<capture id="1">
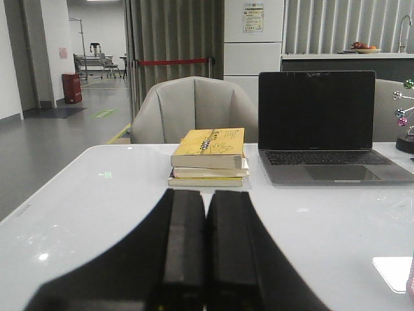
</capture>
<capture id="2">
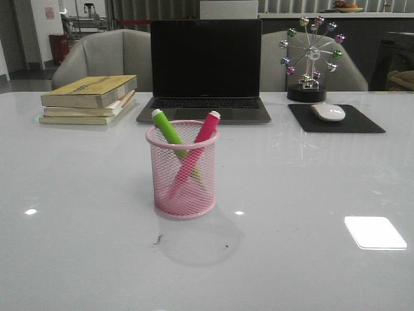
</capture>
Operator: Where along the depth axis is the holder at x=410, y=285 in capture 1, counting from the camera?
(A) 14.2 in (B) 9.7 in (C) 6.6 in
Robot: A
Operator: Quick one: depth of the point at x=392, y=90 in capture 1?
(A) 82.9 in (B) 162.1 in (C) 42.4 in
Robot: C
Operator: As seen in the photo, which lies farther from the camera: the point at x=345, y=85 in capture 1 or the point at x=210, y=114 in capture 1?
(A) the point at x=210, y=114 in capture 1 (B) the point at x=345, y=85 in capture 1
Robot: A
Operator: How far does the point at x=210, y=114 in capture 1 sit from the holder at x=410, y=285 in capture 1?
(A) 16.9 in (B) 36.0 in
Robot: B
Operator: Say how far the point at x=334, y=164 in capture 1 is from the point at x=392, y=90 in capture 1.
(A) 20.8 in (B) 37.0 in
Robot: A
